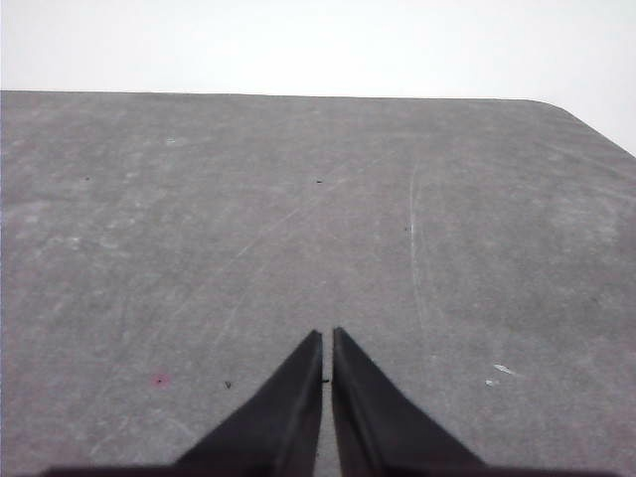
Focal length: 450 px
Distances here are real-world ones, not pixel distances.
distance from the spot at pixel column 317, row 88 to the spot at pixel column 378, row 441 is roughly 66.6 cm
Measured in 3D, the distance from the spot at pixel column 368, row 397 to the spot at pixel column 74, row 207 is 38.7 cm.
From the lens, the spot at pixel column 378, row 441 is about 7.2 cm away.
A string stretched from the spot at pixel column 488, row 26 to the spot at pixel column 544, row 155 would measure 23.9 cm.
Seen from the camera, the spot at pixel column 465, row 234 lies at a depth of 38.0 cm.
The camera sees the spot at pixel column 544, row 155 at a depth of 52.8 cm.
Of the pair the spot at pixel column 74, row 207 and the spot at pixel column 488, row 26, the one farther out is the spot at pixel column 488, row 26.
